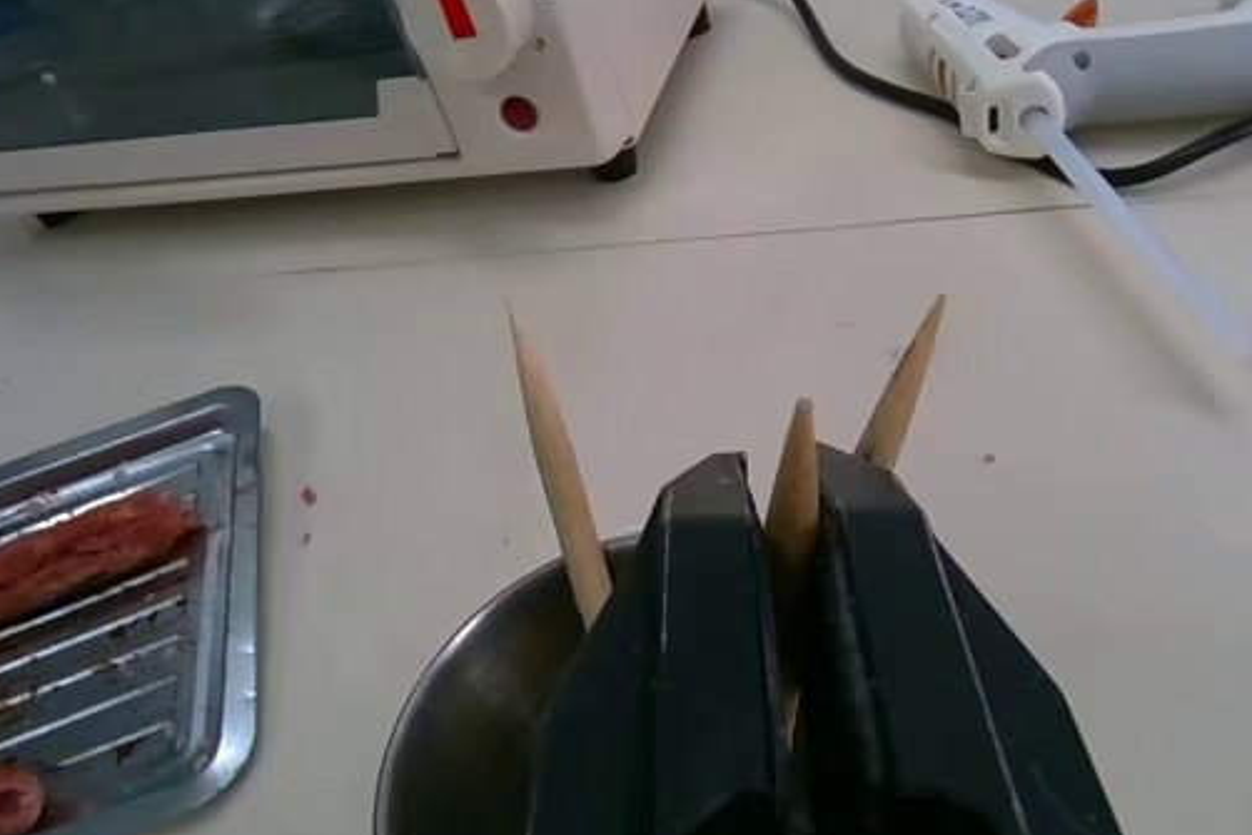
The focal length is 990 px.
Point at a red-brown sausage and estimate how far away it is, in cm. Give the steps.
Position in the image: (123, 537)
Edge pixels: (48, 526), (74, 590)
Apparent size = √((74 - 48)² + (590 - 526)²) = 69 px
Real size ≈ 1.9 cm
Depth = focal length · real size / apparent size = 990 · 1.9 / 69 = 27.3 cm
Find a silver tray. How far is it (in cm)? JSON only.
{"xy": [118, 694], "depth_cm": 24.8}
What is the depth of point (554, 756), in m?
0.06
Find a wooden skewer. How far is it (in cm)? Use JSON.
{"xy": [549, 439], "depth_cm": 14.2}
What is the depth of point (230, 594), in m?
0.27
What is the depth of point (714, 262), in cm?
34.1
